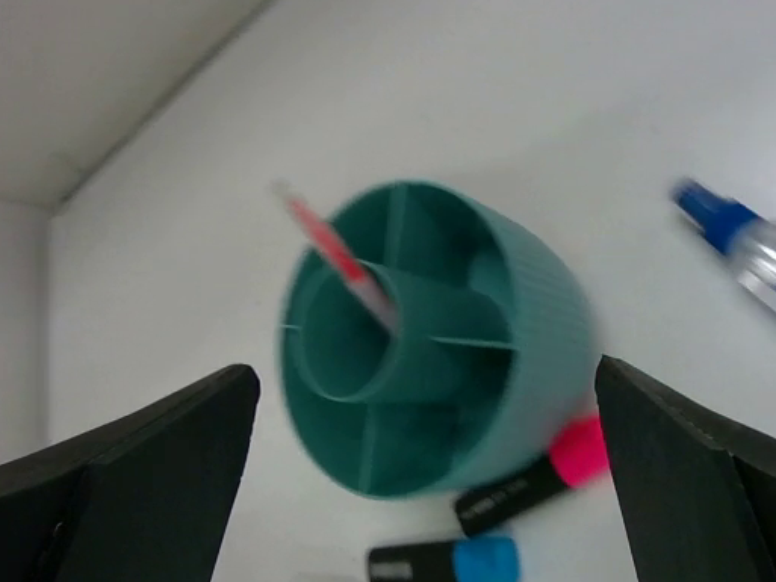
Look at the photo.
The left/right gap between the gripper fingers and the teal organizer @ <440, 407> measures three millimetres to the right.
The side offset from the fingertips to the thin pink pen works out to forty-five millimetres to the left.
Along the tool axis, the marker @ <484, 563> sits beyond the tool tip by thirteen millimetres.
Taken left-right from the claw, the marker @ <484, 563> is located twenty-six millimetres to the right.
In camera coordinates, the teal organizer has a depth of three hundred three millimetres.
